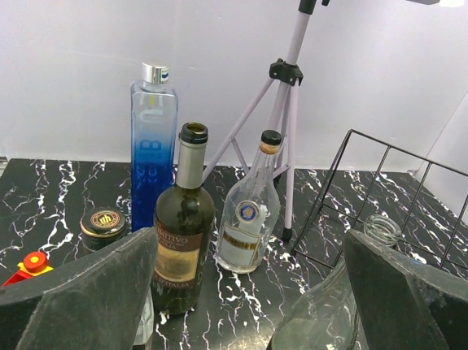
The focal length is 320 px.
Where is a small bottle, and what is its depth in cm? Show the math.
Position in the image: (252, 205)
Endpoints: (227, 194), (279, 207)
Size in the image = √((279 − 227)² + (207 − 194)²) = 54 px
Real size ≈ 8.5 cm
Depth = focal length × real size ÷ size in the image = 320 × 8.5 ÷ 54 = 50.4 cm
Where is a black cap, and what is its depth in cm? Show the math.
Position in the image: (194, 133)
Endpoints: (180, 133), (207, 133)
Size in the image = 207 − 180 = 27 px
Real size ≈ 2.8 cm
Depth = focal length × real size ÷ size in the image = 320 × 2.8 ÷ 27 = 33.2 cm
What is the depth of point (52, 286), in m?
0.08
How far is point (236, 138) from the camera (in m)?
0.81
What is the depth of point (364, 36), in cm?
73.2
